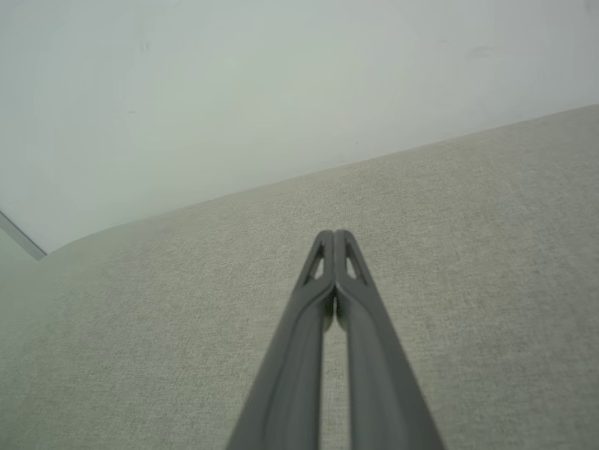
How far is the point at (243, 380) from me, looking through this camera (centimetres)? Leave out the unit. 21.2
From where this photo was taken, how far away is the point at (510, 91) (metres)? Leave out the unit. 0.473
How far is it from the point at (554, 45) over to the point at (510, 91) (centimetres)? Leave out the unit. 8.6
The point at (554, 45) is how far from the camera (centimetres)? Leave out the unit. 42.1
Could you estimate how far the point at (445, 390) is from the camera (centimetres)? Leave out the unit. 15.7
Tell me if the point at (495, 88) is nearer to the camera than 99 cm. yes
